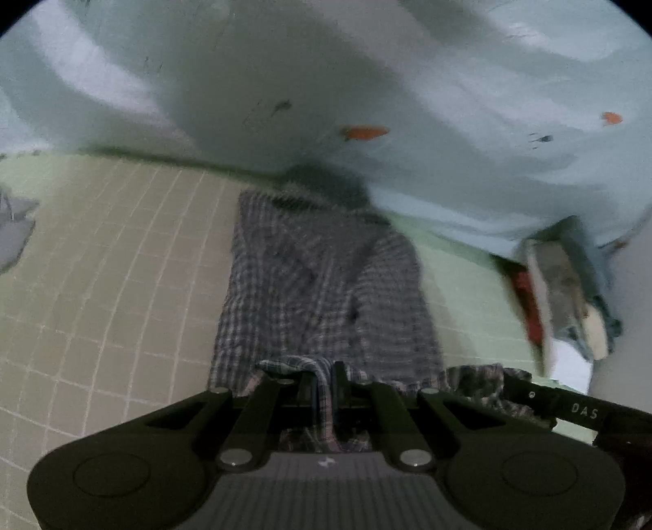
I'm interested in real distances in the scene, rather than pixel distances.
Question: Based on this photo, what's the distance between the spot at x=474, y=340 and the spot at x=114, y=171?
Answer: Close to 621 mm.

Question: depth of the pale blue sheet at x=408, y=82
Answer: Roughly 287 mm from the viewpoint.

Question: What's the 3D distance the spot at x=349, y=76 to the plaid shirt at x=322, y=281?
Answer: Straight line: 244 mm.

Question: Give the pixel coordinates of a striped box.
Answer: I don't see a striped box.

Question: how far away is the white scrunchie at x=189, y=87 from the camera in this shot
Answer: I can't spot any white scrunchie.

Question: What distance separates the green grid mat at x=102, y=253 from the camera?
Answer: 277 mm from the camera.

